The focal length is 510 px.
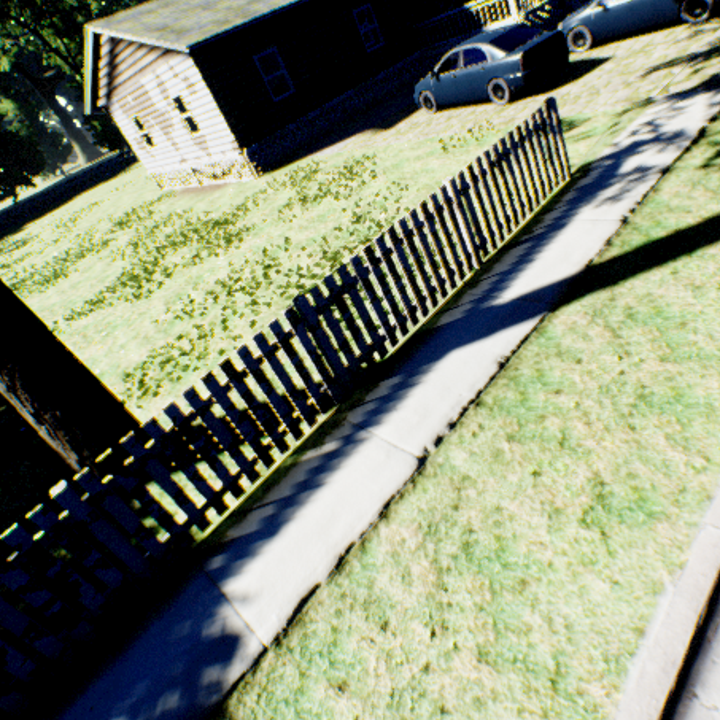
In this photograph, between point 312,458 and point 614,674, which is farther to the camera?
point 312,458

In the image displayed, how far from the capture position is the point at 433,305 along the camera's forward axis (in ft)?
20.4

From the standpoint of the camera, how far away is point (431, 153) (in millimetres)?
11736

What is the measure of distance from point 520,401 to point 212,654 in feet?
9.94

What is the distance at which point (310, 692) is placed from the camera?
3.38 meters

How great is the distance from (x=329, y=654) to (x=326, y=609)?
296mm

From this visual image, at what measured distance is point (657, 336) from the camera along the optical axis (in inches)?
171

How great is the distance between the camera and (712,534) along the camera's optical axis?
119 inches

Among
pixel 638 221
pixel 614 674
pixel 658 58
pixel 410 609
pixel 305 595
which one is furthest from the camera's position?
pixel 658 58

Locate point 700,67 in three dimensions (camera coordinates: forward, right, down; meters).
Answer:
(9.04, 6.59, -5.67)

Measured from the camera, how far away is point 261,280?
9.61 metres

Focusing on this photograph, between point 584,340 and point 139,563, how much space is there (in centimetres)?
437

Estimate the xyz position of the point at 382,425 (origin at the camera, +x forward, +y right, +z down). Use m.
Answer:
(4.96, 0.22, 0.60)

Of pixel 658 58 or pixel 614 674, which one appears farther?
pixel 658 58

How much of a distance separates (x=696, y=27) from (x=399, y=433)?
13.3 m

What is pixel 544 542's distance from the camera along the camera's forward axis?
343cm

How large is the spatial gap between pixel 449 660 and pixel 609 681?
0.87m

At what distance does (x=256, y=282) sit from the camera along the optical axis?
951cm

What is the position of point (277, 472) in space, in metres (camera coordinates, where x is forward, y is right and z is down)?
(5.06, -0.78, 1.05)

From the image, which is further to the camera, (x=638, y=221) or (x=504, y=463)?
(x=638, y=221)

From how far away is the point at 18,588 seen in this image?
4.04 metres

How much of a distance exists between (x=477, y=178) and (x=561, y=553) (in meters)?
4.64

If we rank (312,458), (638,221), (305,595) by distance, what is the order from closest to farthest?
(305,595) → (312,458) → (638,221)
